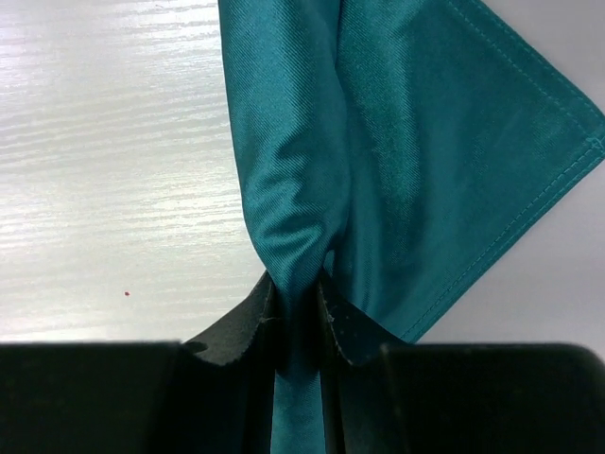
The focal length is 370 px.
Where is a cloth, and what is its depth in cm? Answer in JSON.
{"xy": [406, 136], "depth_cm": 13.5}
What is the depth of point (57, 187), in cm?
15.3
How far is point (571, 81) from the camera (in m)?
0.129
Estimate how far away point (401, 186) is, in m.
0.140
